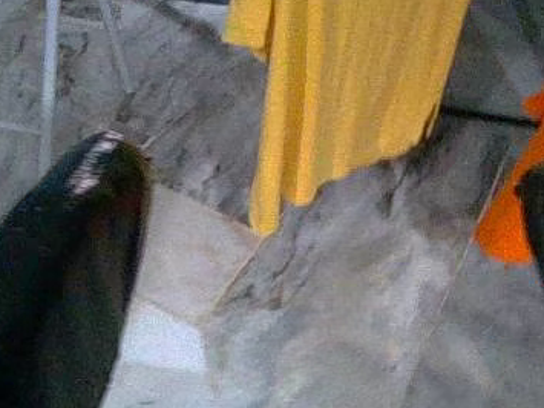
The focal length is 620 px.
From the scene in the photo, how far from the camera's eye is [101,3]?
1.09 meters

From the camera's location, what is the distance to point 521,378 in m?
0.86

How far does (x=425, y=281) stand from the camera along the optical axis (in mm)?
948

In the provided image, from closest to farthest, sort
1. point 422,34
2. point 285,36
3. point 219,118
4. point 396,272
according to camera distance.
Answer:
point 285,36, point 422,34, point 396,272, point 219,118

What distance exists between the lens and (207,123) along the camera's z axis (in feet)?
3.76

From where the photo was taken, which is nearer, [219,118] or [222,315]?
[222,315]

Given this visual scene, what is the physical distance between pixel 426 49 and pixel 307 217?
13.70 inches

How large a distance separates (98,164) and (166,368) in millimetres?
813

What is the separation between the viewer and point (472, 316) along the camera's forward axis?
91.7 centimetres

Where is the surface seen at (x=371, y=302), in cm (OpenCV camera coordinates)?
(15.0, 14.6, 92.5)

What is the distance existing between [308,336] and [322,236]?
0.568 feet

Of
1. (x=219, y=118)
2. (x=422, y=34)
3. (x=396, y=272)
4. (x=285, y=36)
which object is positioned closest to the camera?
(x=285, y=36)

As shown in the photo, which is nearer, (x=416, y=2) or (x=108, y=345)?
(x=108, y=345)

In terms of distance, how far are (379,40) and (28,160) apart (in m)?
0.67

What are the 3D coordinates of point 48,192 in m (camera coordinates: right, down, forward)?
(-0.029, -0.002, 0.080)

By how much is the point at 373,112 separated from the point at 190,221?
363 millimetres

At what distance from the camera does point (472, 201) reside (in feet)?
3.43

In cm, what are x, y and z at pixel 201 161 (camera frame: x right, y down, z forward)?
(-12.3, -7.5, 108.7)

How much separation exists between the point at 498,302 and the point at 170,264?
50.1 centimetres

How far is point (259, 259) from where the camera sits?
96.3cm

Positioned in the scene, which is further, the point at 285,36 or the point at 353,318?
the point at 353,318

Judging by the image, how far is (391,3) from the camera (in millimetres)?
670

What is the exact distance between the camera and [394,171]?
108.2 centimetres
